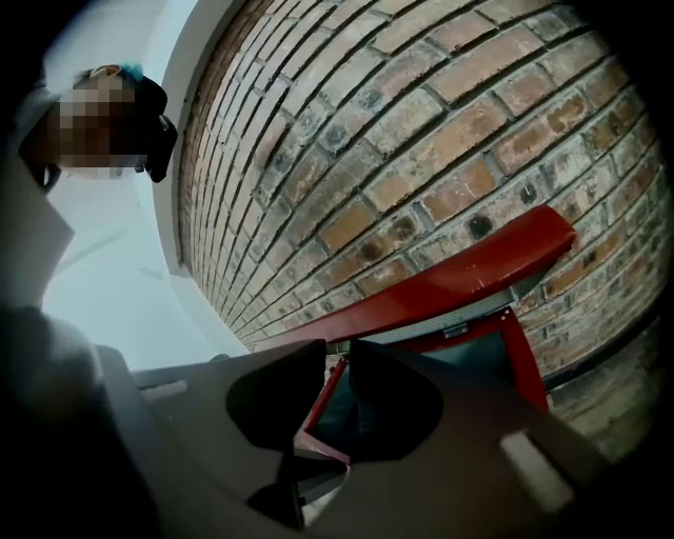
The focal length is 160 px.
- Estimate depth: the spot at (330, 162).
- About 0.239 m
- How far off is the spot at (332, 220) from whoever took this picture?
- About 0.284 m
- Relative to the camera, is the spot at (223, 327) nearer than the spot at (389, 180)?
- No
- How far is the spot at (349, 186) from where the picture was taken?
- About 0.243 m
